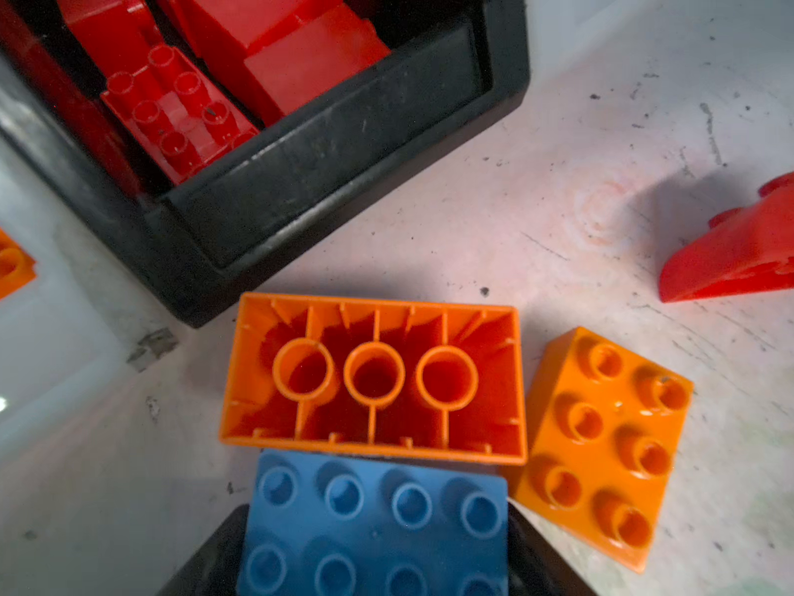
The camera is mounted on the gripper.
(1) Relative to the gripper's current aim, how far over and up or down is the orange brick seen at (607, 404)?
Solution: Right 61 mm / up 30 mm.
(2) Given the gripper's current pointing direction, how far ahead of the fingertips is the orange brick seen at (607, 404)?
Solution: About 6 mm.
